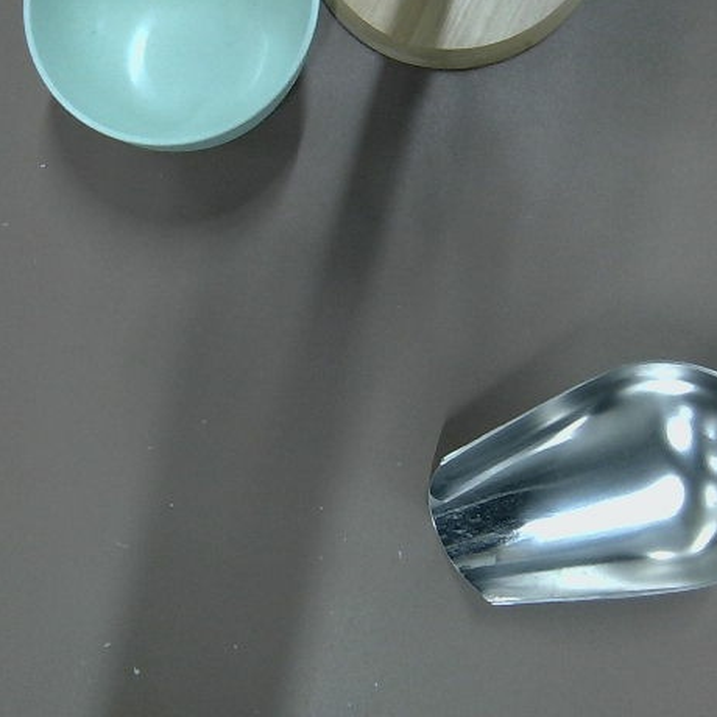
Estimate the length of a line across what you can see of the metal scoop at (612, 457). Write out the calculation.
True size ≈ 10.2 cm
Edge pixels: (606, 374), (622, 597)
Size in pixels = sqrt((622 - 606)^2 + (597 - 374)^2) = 224 px
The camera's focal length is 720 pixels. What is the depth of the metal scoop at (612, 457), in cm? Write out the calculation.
Distance = focal length * true size / size in pixels = 720 * 10.2 / 224 = 32.8 cm
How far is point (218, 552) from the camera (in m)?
0.36
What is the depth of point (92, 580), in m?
0.36
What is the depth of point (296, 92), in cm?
37.0
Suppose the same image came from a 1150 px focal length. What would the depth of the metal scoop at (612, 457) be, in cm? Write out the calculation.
Distance = focal length * true size / size in pixels = 1150 * 10.2 / 224 = 52.4 cm
